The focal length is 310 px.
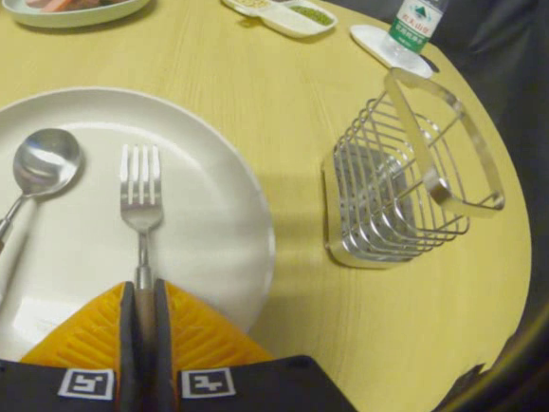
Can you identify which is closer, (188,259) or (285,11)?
(188,259)

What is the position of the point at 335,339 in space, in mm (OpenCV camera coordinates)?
(52, 104, 197)

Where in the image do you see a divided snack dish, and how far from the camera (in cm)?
[278, 9], 36.1 cm

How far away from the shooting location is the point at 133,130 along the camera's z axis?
19.4 cm

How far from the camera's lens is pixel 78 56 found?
224mm

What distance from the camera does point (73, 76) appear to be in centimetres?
21.2

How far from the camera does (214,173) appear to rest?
0.20 metres

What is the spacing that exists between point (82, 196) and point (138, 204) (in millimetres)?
38

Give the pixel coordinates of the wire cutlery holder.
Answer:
(408,180)

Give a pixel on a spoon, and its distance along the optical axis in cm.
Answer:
[47, 161], 15.1 cm

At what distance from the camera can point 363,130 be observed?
201mm

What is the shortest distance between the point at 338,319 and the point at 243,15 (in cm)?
41.0

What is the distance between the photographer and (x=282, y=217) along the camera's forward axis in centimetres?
22.2

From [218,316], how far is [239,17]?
399 millimetres

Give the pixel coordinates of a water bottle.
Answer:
(417, 9)

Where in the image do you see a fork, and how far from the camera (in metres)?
[140, 190], 0.174 metres

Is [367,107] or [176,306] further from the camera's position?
[367,107]

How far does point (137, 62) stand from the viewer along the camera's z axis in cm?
24.4

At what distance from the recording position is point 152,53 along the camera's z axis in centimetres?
25.6

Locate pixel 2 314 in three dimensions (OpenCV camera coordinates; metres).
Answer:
(-0.137, 0.079, 0.113)

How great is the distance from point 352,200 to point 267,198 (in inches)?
2.40

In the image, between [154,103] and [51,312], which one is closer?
[51,312]

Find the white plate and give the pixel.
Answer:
[220,238]
